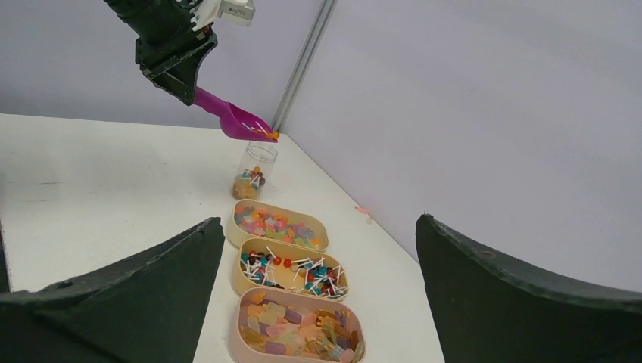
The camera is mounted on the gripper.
Input: Does the TCP fall short of the magenta plastic scoop after 70 cm along its heading? Reply YES or NO.
Output: NO
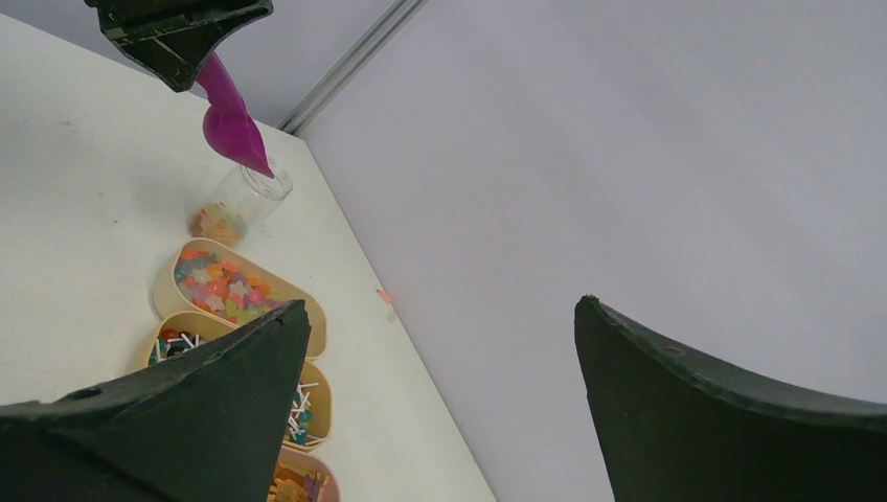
Input: Does the TCP fall short of the jar after 21 cm along its heading? Reply YES or NO.
Output: YES
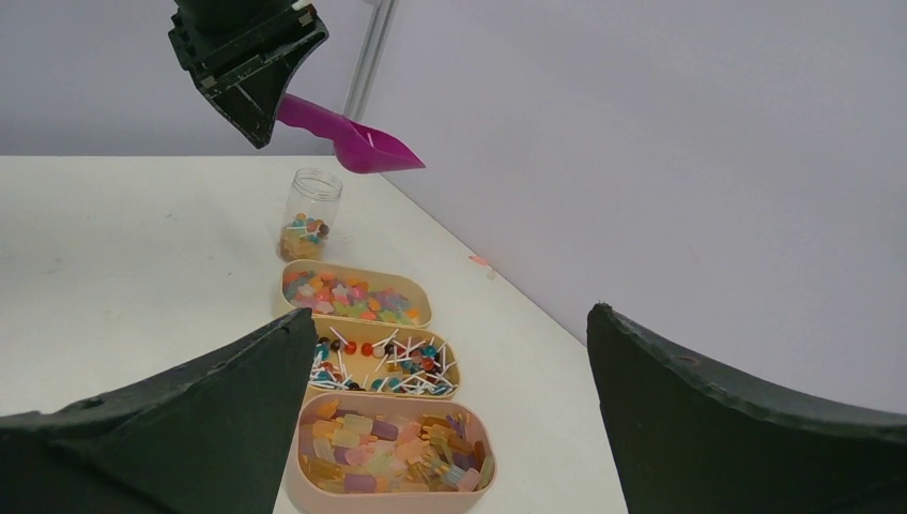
Input: Does the TCP fall short of the magenta plastic scoop after 50 cm along its heading? Reply YES or NO.
Output: NO
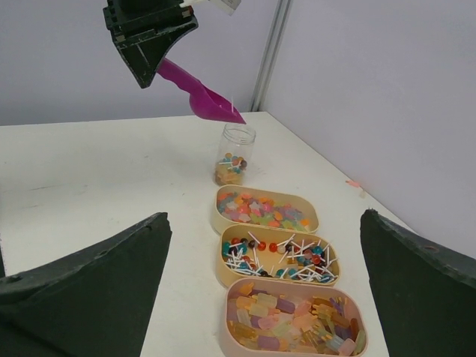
Input: Does the TCP fall short of the magenta plastic scoop after 14 cm along its heading? Reply YES or NO.
Output: YES
